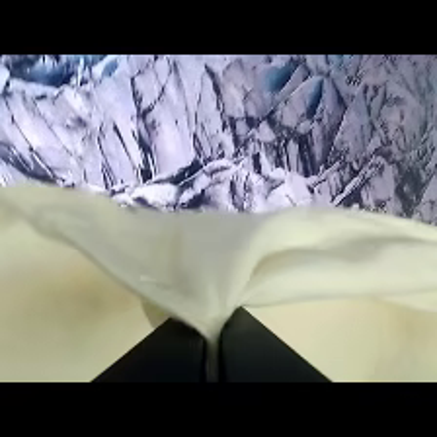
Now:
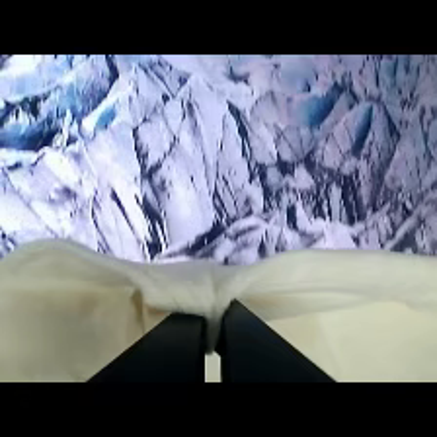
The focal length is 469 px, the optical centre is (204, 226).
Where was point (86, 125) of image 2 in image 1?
[95, 71]
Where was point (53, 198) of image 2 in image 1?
[69, 124]
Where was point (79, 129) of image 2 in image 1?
[89, 74]
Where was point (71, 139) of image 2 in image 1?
[83, 80]
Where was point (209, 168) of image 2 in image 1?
[190, 115]
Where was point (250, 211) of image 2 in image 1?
[223, 154]
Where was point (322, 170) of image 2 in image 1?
[282, 128]
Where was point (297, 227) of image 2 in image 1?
[261, 172]
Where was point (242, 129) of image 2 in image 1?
[216, 87]
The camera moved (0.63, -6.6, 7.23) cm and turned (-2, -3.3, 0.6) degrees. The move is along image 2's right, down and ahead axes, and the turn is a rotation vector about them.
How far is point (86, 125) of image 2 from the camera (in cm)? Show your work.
Match in image 1: (95, 71)
Lens distortion: small
Without the rotation = (95, 71) rotated by (2, 3.3, -0.6) degrees = (120, 56)
Parallax in y = 56 − 125 = -69 px
Pixels from centre = 56 − 226 = -170 px
Depth = (focal length × move down − pixels from centre × move ahead) / parallax = (469 × (-6.6) − (-170) × 7.23) / (-69) = (-3095.4 − (-1229.1)) / (-69) = -1866.3 / (-69) = 27.0 cm
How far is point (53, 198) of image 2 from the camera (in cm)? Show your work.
Match in image 1: (69, 124)
Lens distortion: small
Without the rotation = (69, 124) rotated by (2, 3.3, -0.6) degrees = (96, 110)
Parallax in y = 110 − 198 = -88 px
Pixels from centre = 110 − 226 = -116 px
Depth = (focal length × move down − pixels from centre × move ahead) / parallax = (469 × (-6.6) − (-116) × 7.23) / (-88) = (-3095.4 − (-838.68)) / (-88) = -2256.72 / (-88) = 25.6 cm
